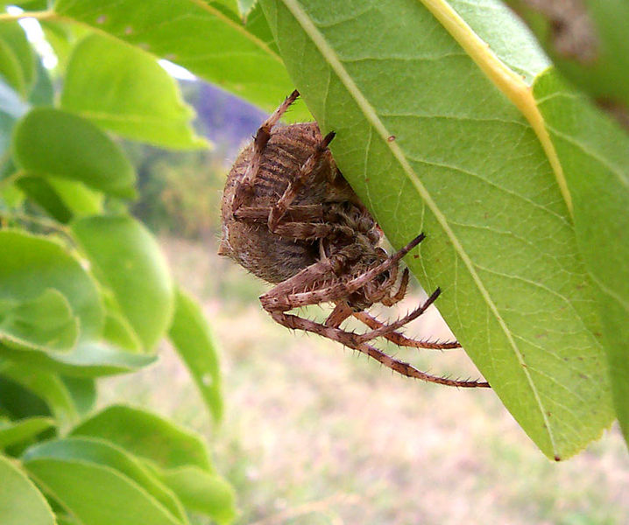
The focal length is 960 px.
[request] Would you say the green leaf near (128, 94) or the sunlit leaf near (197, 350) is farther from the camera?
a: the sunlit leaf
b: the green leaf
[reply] a
